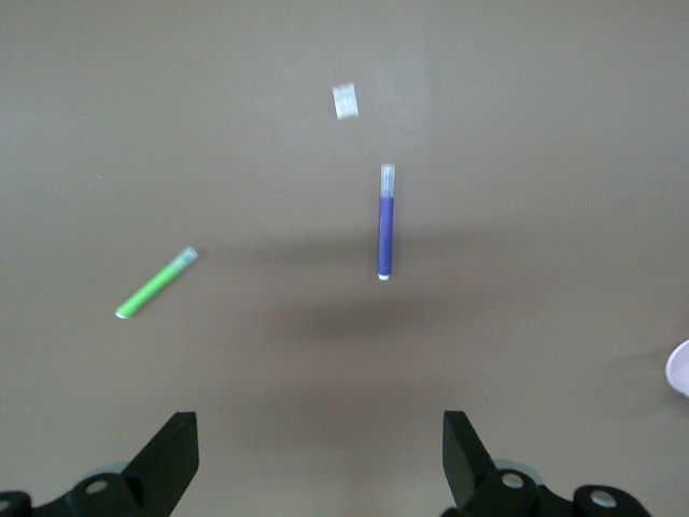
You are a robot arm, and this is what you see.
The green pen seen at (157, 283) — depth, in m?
approx. 0.510 m

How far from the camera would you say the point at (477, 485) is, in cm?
approx. 11.2 cm

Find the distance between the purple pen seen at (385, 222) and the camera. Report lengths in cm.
approx. 48.2 cm

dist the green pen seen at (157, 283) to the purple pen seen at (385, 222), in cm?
approx. 28.8 cm

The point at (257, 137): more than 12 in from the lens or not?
yes

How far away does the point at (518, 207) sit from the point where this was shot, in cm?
approx. 47.5 cm

